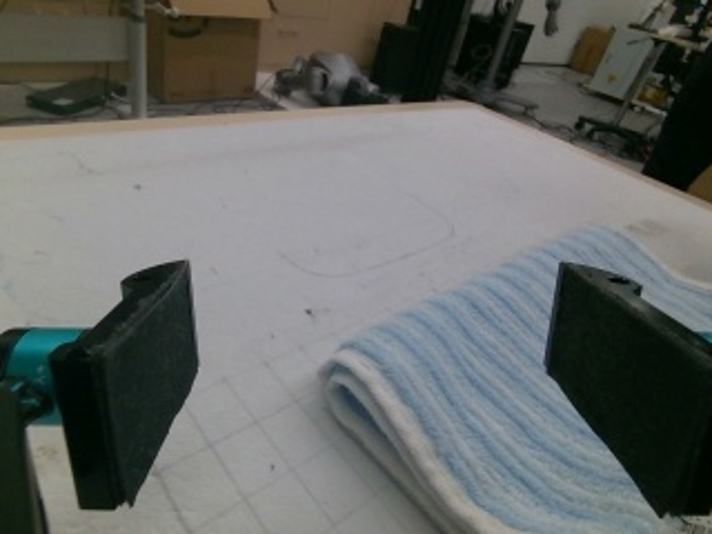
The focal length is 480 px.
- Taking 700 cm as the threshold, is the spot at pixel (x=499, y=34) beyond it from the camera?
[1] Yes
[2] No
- 2
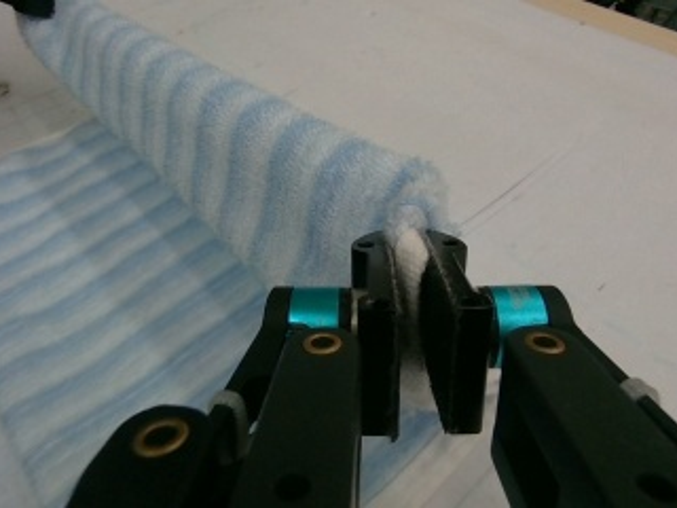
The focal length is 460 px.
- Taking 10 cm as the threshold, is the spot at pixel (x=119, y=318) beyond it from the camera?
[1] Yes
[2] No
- 1
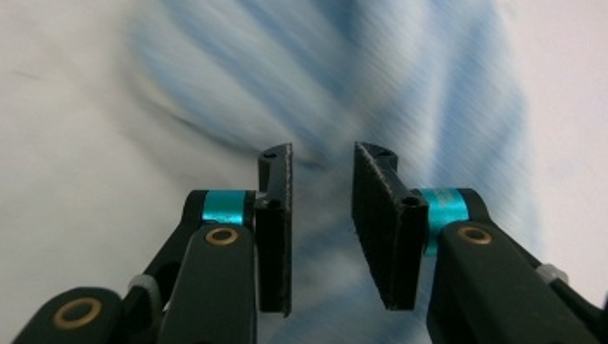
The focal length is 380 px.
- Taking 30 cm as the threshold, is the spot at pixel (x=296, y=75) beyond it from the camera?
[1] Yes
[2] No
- 2
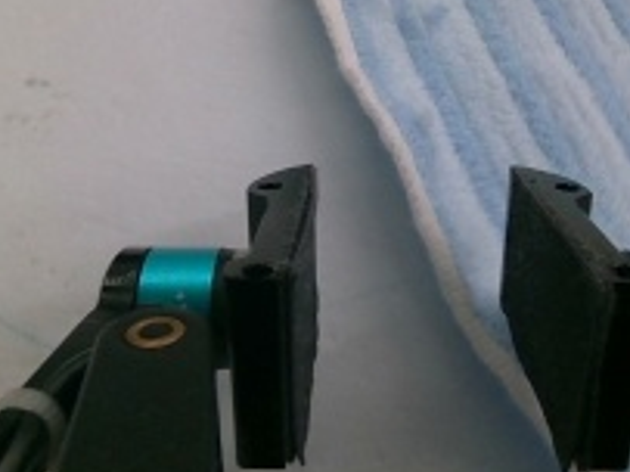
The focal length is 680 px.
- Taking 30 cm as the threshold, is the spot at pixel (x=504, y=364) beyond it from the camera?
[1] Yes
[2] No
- 2
